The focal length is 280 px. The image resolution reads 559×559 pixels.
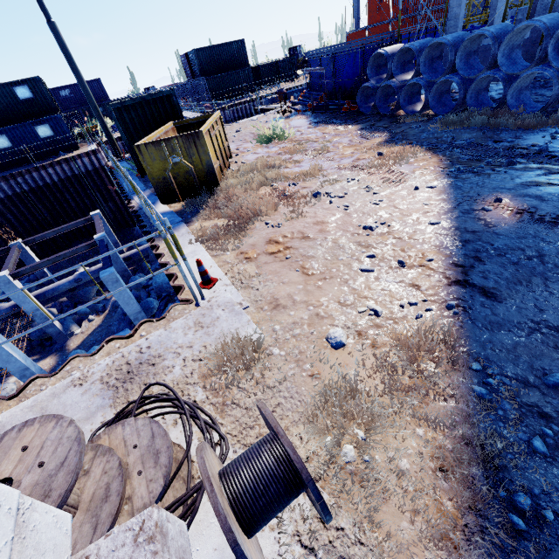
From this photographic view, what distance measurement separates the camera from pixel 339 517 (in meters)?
2.06

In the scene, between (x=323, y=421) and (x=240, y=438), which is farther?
(x=240, y=438)

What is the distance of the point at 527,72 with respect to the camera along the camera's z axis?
25.8 feet

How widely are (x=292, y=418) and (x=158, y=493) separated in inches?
47.2

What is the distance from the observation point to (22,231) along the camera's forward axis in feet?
70.4

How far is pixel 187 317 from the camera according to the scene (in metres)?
4.13

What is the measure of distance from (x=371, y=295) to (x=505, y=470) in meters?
2.14

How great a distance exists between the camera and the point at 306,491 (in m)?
2.01

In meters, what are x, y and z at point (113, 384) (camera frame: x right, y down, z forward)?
(-2.03, 1.29, 3.42)

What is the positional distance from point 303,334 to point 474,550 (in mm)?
2152

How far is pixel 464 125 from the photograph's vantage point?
342 inches

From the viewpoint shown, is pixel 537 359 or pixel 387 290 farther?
pixel 387 290

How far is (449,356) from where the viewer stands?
2783 mm

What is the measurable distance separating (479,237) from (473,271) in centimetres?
86

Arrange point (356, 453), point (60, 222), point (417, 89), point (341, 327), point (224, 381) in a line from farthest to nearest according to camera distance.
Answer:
point (60, 222) → point (417, 89) → point (341, 327) → point (224, 381) → point (356, 453)

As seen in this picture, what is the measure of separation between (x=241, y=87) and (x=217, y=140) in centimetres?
2940

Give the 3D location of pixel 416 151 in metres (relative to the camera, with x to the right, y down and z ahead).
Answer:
(3.84, -3.60, 7.86)

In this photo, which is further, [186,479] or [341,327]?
[341,327]

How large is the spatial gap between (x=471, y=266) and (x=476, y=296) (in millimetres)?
611

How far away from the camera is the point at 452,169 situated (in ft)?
21.0

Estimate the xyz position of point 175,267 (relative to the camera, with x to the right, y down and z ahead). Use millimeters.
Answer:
(-2012, -229, 5434)

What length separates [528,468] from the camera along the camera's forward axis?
80.0 inches

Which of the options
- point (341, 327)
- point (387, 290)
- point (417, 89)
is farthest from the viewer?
point (417, 89)
